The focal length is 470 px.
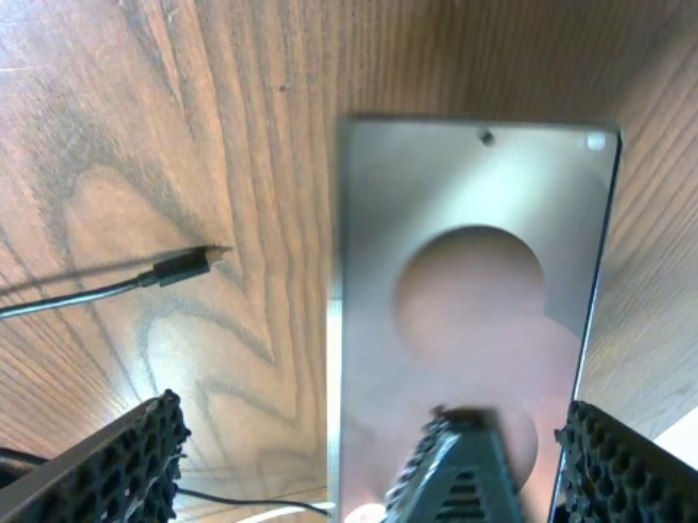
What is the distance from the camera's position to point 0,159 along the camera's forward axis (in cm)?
17.4

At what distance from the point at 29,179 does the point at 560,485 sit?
0.215 m

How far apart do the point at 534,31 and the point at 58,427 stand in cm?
37.0

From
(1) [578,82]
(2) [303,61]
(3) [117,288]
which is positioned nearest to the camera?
(2) [303,61]

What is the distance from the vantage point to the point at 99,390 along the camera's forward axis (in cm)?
30.5

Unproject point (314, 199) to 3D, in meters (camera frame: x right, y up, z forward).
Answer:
(-0.015, 0.027, 0.212)

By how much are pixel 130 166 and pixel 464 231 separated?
13.4 centimetres

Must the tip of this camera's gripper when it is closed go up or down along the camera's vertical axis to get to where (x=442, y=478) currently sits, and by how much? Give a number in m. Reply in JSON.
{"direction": "down", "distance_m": 0.028}

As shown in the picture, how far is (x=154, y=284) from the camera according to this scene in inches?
9.19

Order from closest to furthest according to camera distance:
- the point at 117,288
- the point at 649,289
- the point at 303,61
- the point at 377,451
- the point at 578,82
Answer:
1. the point at 377,451
2. the point at 303,61
3. the point at 578,82
4. the point at 117,288
5. the point at 649,289

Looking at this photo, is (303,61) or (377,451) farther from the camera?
(303,61)

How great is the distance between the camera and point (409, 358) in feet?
0.423

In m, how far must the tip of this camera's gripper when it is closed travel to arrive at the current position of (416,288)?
0.040

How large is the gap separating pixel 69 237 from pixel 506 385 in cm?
18.5

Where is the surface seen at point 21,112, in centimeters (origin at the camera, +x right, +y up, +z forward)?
(-10.7, 4.9, 16.3)

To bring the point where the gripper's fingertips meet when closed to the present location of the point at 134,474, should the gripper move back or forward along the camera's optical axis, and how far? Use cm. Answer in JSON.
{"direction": "back", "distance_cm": 1.7}

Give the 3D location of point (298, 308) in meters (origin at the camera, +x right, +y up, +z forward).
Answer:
(-0.028, -0.027, 0.274)

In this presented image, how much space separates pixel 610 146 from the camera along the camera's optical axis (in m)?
0.110

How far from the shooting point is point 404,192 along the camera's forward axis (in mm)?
113

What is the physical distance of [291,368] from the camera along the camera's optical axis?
1.067 feet

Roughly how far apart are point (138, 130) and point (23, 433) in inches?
10.51

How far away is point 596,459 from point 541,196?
0.062 metres

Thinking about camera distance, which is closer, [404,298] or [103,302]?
[404,298]

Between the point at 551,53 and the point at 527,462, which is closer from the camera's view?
the point at 527,462

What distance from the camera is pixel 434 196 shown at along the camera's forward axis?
0.113 metres

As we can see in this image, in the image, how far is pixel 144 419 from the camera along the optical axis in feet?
0.283

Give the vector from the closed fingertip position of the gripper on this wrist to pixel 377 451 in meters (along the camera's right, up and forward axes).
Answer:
(0.002, -0.022, 0.045)
